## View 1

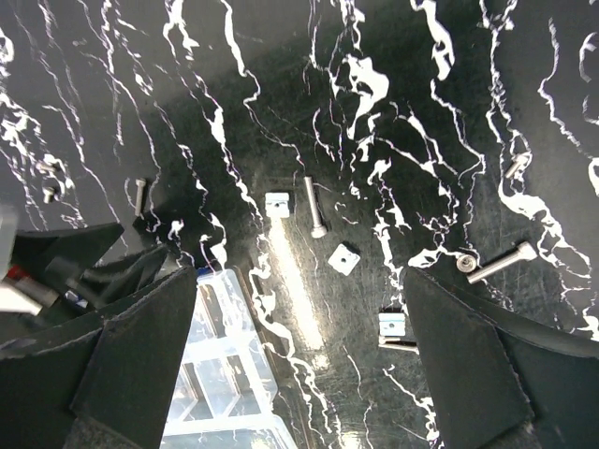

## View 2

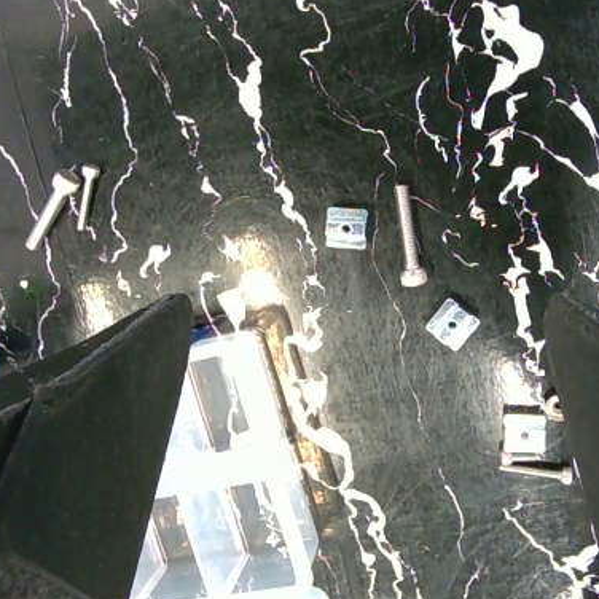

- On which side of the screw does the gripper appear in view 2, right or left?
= right
